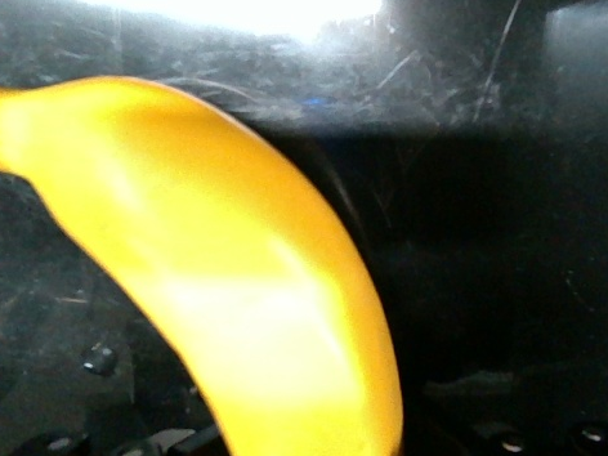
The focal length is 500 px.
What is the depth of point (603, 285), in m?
0.141
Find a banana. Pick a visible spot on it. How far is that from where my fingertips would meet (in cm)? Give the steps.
Where the fingertips would meet: pixel (346, 394), depth ≈ 16.4 cm
Banana: pixel (217, 237), depth ≈ 7.7 cm
Ahead = object depth - fingertip depth = 7.7 - 16.4 = -8.7 cm
Right of the fingertips ≈ -1.5 cm
Down from the fingertips ≈ -5.7 cm
Total distance = √(ahead² + right² + down²) = √((-8.7)² + (-1.5)² + (-5.7)²) = 10.5 cm
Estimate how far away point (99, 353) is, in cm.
13.4
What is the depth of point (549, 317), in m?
0.142
